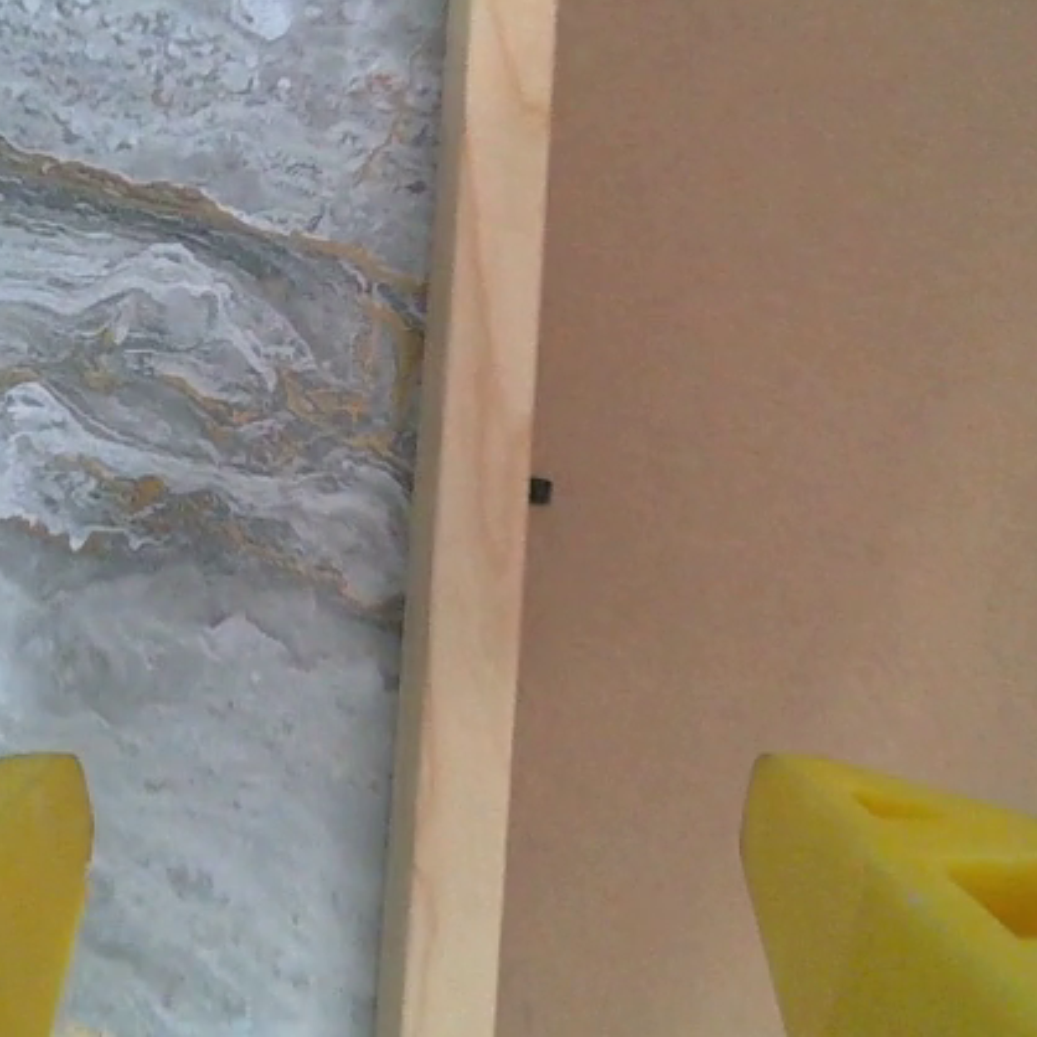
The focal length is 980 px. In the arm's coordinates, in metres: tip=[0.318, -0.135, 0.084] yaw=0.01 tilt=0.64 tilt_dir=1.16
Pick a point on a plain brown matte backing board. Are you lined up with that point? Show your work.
Plain brown matte backing board: pixel (864, 385)
Where the gripper would land if lowered straight down: (299, 713)
Gap right in the picture ≈ 0.113 m
Gap up in the picture ≈ 0.059 m
Picture right, in the arm's axes = (cos(yaw), sin(yaw)) = (cos(0.01), sin(0.01)) = (1.000, 0.010)
Picture up, in the arm's axes = (-sin(yaw), cos(yaw)) = (-0.010, 1.000)
Move = gap right × picture right + gap up × picture up = 0.113 × (1.000, 0.010) + 0.059 × (-0.010, 1.000) = (0.112, 0.060) m
New position = tip + move = (0.318, -0.135) + (0.112, 0.060) = (0.430, -0.075) m
Distance to move = √(0.112² + 0.060²) = 0.127 m
Lined up (within 0.02 m)? 0.127 ≥ 0.02, so no
